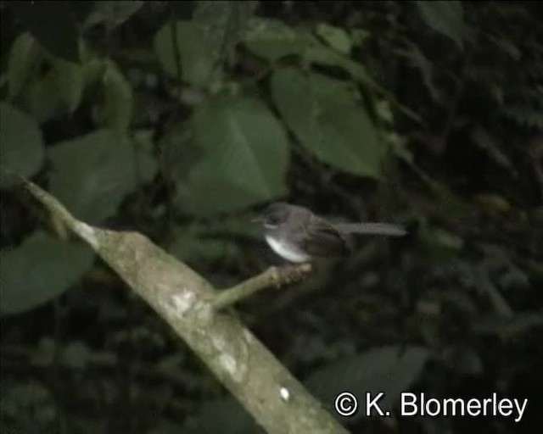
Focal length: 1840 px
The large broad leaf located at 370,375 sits 2103 mm from the camera.
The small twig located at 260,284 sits 1964 mm from the camera.
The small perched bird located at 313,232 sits 2014 mm from the camera.
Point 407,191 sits 2304 mm from the camera.
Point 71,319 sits 2353 mm from the camera.
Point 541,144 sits 2193 mm from the camera.
